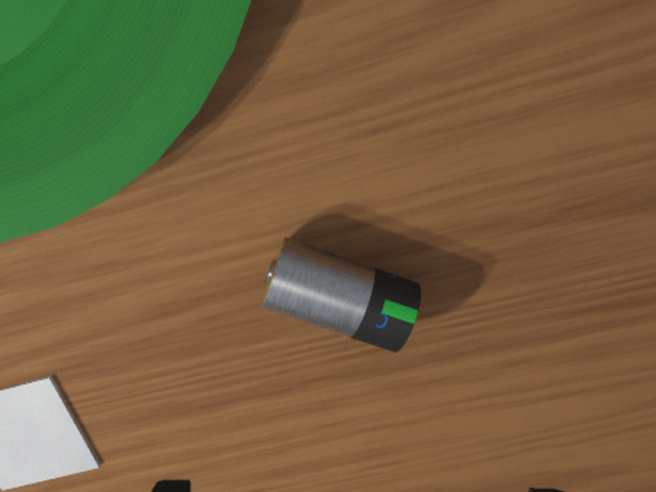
the battery near (341, 295) depth: 21.7 cm
depth to the point at (534, 135): 22.2 cm
depth of the tile near (25, 433): 26.7 cm
the point at (627, 410) z distance from camera: 26.2 cm
dist the tile near (25, 433) to the battery near (341, 295): 15.3 cm
depth of the point at (67, 410): 26.2 cm
camera range to the point at (86, 218): 23.4 cm
the point at (185, 116) z-depth: 20.2 cm
